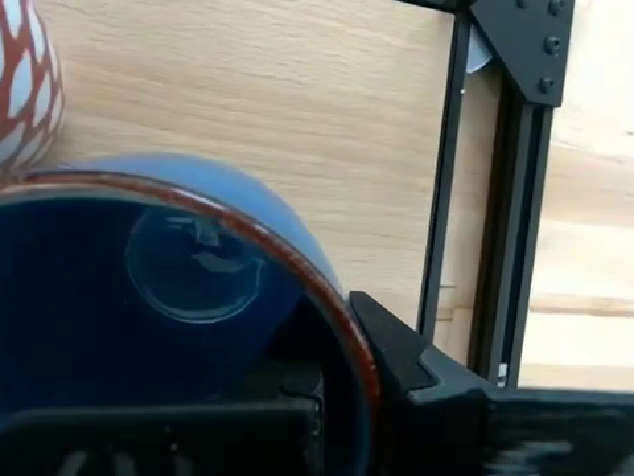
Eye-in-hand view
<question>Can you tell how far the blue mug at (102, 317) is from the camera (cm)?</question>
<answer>It's about 12.9 cm away.</answer>
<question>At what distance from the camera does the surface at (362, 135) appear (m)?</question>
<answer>The surface at (362, 135) sits about 0.184 m away.</answer>
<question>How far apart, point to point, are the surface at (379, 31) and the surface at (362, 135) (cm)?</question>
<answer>The distance is about 4.4 cm.</answer>
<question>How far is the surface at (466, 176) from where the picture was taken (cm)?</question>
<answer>That's 24.5 cm.</answer>
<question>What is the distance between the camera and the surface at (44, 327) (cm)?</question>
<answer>11.6 cm, roughly.</answer>
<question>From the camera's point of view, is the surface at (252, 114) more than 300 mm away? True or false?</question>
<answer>False.</answer>
